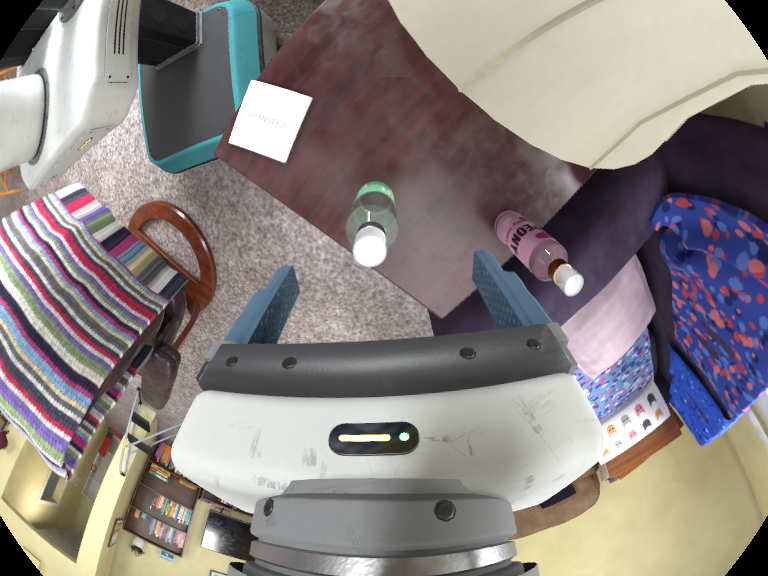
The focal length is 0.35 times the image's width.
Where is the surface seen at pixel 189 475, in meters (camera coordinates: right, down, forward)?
(-0.048, 0.047, 0.043)

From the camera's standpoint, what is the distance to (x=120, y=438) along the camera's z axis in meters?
2.895

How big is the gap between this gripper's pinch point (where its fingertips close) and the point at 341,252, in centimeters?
88.1

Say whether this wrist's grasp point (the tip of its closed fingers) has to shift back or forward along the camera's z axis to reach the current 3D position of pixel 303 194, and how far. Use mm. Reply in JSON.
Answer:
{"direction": "forward", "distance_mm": 180}

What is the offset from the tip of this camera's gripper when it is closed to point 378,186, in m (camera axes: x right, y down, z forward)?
(-0.006, -0.109, 0.136)

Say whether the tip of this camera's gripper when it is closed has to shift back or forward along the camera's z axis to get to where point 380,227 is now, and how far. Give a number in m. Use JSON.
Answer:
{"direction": "forward", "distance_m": 0.050}

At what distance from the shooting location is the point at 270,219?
942mm

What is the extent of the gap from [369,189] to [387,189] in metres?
0.033

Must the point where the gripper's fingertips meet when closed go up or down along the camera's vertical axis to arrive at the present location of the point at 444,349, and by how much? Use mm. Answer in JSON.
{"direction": "down", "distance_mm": 27}

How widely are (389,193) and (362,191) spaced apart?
0.031 meters

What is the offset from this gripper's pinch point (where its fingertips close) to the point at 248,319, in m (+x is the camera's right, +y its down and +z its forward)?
(-0.062, 0.025, -0.051)

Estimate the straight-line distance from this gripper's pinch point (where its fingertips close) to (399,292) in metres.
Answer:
0.957

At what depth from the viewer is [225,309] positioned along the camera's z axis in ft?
3.831

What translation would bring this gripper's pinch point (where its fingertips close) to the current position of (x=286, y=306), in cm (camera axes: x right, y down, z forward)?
(-5.5, 2.1, -1.9)

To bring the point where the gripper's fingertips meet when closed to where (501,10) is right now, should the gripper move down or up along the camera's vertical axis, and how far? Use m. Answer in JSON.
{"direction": "up", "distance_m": 0.139}

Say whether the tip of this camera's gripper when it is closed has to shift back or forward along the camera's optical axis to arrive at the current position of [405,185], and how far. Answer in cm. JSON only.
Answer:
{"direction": "forward", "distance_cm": 17.5}

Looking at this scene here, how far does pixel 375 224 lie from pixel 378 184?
0.404 ft

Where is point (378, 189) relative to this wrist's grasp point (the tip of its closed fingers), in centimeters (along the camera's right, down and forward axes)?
(-0.6, -9.9, 12.0)

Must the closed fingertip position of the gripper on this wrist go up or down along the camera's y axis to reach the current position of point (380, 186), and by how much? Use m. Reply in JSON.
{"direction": "up", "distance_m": 0.110}

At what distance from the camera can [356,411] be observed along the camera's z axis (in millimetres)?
57
